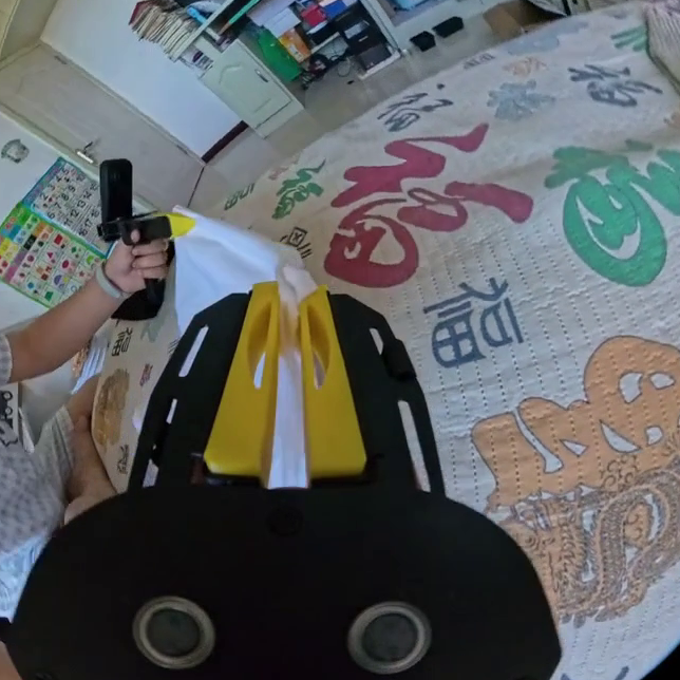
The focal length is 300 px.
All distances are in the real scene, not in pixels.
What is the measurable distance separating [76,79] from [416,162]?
2.941m

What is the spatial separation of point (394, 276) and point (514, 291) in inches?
4.07

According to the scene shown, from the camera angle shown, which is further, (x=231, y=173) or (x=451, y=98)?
(x=231, y=173)

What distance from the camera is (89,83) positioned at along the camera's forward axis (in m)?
1.201

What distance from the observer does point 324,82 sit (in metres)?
1.562

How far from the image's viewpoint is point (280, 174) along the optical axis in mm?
459

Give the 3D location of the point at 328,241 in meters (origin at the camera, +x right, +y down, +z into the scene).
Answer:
(-0.011, -0.111, 0.322)

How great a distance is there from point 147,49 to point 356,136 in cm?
250.7

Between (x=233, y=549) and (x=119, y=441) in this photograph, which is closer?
(x=233, y=549)

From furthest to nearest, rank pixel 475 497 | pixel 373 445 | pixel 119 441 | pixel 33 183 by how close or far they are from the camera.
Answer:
pixel 33 183 → pixel 119 441 → pixel 475 497 → pixel 373 445

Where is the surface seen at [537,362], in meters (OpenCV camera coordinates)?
(0.134, 0.020, 0.181)

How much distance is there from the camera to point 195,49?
1.099 m

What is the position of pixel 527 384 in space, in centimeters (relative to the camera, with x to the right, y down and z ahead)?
(12.5, 3.3, 18.1)

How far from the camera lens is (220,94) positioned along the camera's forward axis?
135.7cm

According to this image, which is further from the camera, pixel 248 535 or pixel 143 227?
pixel 143 227

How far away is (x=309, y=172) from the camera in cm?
40.9

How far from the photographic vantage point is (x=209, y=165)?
7.413 ft

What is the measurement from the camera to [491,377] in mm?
196

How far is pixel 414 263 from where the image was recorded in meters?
0.255

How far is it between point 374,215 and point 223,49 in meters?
1.928

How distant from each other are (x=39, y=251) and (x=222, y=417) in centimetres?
199.0

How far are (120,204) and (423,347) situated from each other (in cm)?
38.9

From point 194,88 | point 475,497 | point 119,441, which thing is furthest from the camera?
point 194,88
